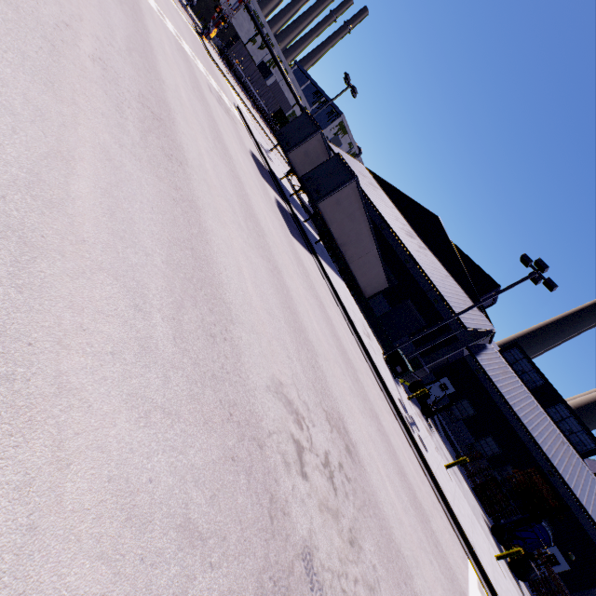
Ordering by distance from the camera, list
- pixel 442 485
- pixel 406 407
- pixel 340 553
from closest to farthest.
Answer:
pixel 340 553 → pixel 442 485 → pixel 406 407

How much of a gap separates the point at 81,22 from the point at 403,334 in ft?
91.0

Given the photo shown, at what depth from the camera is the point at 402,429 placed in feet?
42.0

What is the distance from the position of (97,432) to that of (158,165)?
18.8 feet

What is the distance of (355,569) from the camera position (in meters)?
4.52

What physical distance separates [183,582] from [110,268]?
3212 mm

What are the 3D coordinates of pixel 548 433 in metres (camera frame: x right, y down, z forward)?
(19.94, 10.76, 23.67)

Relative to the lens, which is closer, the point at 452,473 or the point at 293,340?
the point at 293,340

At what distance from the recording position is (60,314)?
9.07ft

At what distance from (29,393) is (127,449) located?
0.89m

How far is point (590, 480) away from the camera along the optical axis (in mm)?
22781

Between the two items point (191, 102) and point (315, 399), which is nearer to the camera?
point (315, 399)

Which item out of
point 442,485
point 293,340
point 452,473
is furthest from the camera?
point 452,473

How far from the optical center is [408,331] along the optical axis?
27984 mm

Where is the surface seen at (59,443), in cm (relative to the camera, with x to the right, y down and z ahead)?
(-178, 109, 222)

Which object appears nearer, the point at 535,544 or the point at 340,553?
the point at 340,553

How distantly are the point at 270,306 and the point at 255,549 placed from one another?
4963mm

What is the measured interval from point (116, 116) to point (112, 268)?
423cm

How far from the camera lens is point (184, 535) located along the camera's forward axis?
2637 millimetres

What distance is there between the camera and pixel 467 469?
2491 centimetres

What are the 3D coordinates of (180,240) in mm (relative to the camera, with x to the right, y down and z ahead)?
(-2140, -1041, 5414)

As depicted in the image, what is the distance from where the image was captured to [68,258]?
10.4 feet

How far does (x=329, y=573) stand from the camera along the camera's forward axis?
3975 millimetres
